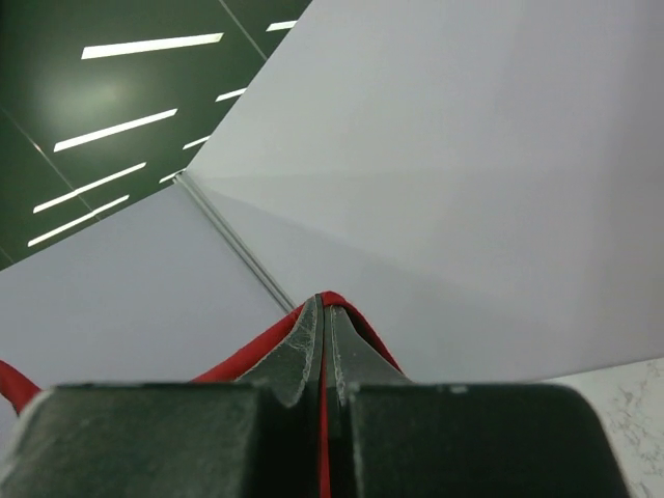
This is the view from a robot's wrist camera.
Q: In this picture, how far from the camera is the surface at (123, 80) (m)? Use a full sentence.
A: Measured from the camera, the surface at (123, 80) is 2.449 meters away.
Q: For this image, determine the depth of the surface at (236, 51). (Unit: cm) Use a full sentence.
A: The surface at (236, 51) is at a depth of 303.2 centimeters.
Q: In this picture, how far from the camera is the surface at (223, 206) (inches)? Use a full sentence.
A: The surface at (223, 206) sits 45.2 inches from the camera.
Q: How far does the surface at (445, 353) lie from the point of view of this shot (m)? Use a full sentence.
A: The distance between the lens and the surface at (445, 353) is 1.022 meters.
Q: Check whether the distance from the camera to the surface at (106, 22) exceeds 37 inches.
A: Yep.
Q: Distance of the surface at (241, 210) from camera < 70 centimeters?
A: Nope.
